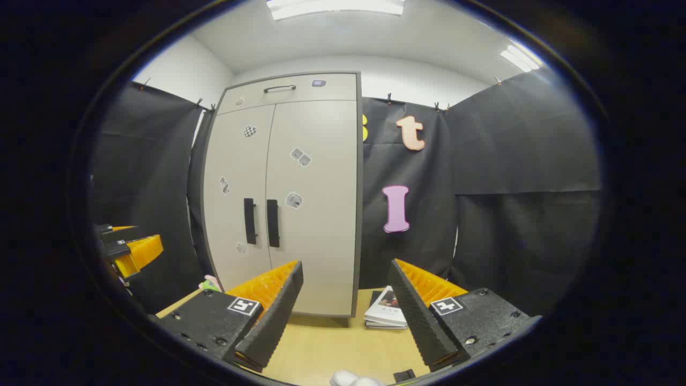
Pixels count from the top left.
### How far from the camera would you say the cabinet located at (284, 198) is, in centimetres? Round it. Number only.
45

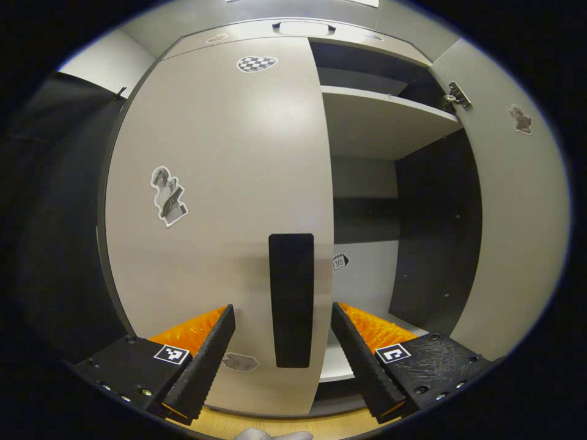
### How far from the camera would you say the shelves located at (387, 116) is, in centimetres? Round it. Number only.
22

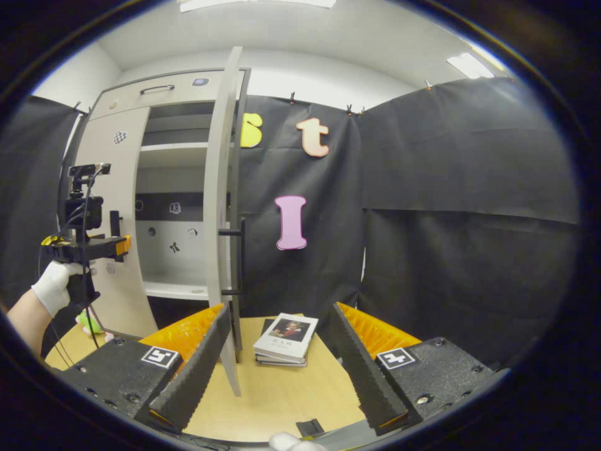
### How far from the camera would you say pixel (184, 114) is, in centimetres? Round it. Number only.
47

